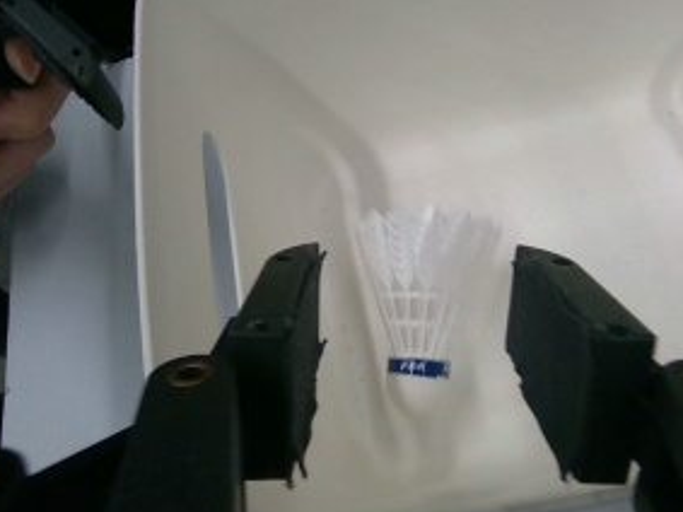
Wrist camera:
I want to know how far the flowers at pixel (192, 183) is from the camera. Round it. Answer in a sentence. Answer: No flowers in view, so I can't say.
